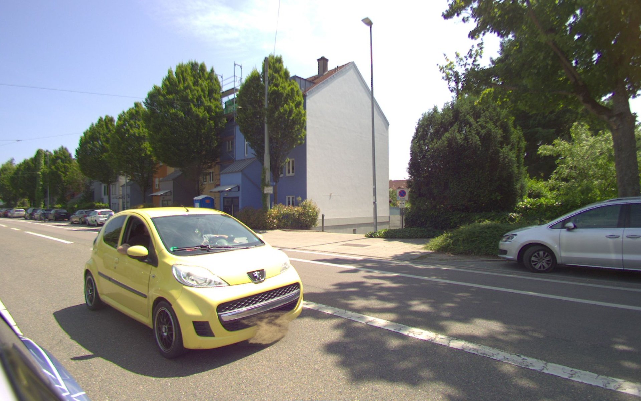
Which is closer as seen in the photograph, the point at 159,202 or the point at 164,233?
the point at 164,233

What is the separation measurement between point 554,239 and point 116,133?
38339mm

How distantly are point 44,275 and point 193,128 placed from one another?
67.1 ft

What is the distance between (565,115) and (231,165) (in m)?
24.6

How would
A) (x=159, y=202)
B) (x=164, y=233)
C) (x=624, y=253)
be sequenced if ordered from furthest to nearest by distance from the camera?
(x=159, y=202), (x=624, y=253), (x=164, y=233)

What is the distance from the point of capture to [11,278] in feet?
22.8

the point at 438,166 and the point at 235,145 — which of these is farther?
the point at 235,145

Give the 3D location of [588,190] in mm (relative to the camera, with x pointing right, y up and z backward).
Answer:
(10242, 330, -12486)

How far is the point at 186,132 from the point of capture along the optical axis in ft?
85.4

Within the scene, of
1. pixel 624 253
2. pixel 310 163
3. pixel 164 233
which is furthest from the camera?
pixel 310 163

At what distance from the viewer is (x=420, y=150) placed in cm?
1565

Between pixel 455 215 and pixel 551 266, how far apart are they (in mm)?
7647

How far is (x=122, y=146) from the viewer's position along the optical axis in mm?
33776

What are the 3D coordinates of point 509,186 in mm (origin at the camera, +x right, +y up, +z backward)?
(8385, 524, -14404)

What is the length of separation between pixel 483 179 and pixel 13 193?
90.3 m

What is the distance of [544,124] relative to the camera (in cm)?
2418

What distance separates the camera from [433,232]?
591 inches

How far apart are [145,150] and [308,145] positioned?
794 inches

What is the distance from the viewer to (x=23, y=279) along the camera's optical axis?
6889 millimetres

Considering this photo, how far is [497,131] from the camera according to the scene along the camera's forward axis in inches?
558

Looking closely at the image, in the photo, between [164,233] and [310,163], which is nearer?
[164,233]

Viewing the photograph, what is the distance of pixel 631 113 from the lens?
9.00 meters

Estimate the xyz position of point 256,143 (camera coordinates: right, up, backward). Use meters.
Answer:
(-3.86, 3.55, -21.88)
